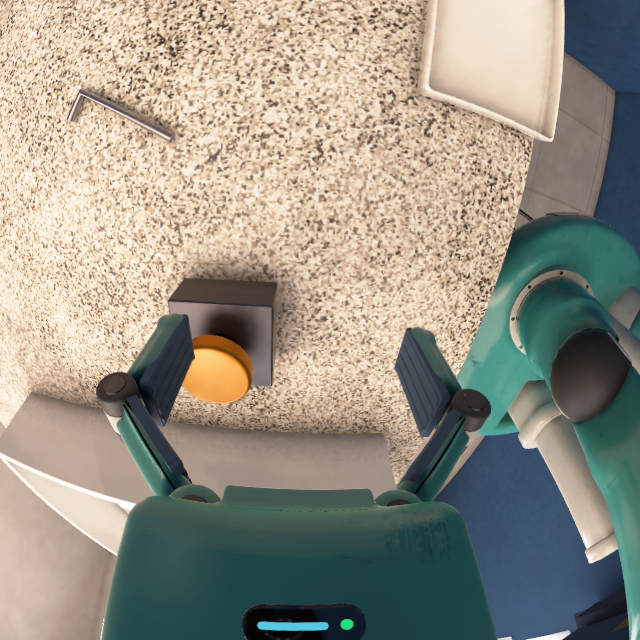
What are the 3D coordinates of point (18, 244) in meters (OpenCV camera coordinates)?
(-0.312, -0.078, 0.196)

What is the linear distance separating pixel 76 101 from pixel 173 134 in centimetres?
10.0

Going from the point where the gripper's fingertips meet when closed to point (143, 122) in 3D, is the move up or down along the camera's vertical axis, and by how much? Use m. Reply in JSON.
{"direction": "up", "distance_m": 0.150}

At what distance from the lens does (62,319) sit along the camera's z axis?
248 millimetres

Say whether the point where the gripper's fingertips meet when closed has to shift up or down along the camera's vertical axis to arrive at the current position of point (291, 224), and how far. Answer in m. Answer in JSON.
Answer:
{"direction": "up", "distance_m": 0.081}

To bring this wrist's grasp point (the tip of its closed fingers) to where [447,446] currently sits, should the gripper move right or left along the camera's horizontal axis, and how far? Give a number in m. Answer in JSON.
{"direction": "right", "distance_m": 0.048}

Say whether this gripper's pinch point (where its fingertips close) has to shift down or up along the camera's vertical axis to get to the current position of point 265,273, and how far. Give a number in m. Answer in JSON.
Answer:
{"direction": "up", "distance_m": 0.047}

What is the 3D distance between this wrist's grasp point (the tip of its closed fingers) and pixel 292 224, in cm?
11.6

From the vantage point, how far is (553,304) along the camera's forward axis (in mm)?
309

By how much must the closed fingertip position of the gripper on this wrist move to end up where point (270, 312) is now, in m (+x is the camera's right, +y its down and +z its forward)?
(-0.024, -0.015, 0.076)

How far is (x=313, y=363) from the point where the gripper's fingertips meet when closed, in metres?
0.158

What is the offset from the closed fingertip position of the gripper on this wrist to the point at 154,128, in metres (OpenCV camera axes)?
(-0.106, -0.145, 0.027)

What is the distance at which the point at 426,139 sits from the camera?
7.28 inches

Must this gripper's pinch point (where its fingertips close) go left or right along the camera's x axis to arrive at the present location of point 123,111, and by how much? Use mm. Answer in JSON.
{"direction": "left", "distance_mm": 132}

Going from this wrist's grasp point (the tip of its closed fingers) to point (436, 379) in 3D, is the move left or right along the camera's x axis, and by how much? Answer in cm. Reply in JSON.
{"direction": "right", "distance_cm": 5.3}

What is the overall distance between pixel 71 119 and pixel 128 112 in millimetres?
59

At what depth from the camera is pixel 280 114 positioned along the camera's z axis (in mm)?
173

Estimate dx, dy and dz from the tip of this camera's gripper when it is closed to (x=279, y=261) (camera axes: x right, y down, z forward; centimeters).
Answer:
(-2.1, -5.6, 9.7)

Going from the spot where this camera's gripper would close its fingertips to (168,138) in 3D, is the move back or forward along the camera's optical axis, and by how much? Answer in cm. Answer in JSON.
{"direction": "forward", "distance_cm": 3.2}
